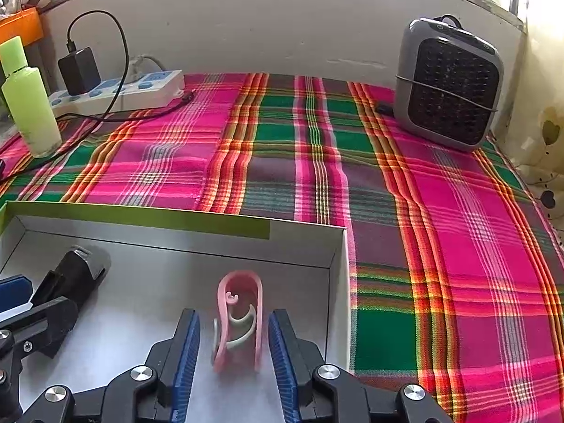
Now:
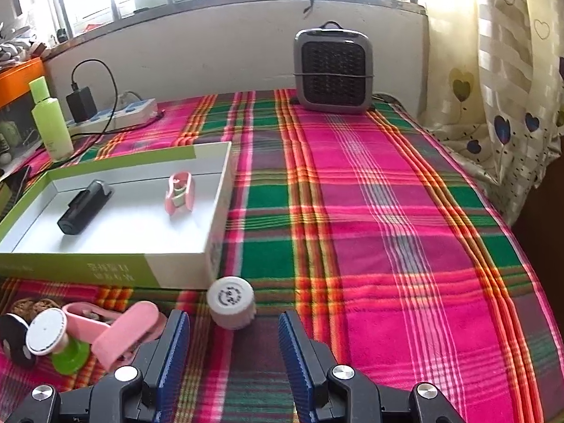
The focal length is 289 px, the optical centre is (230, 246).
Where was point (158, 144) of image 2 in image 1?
[187, 162]
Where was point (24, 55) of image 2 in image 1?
[13, 5]
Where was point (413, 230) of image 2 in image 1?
[533, 407]
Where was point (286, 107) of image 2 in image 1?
[373, 116]
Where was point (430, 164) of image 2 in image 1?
[549, 269]
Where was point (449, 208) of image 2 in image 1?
[562, 356]
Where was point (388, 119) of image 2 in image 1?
[495, 167]
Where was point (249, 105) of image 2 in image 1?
[320, 103]
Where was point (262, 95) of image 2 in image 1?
[333, 88]
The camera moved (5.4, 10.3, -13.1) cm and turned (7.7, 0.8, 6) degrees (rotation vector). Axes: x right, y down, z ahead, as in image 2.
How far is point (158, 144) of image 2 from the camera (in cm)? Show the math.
Match in image 1: (187, 162)
Lens distortion: too large to triangulate
Depth by eye ≈ 36.7 cm
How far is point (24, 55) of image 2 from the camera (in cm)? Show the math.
Match in image 1: (13, 5)
Lens distortion: too large to triangulate
Depth by eye ≈ 43.4 cm
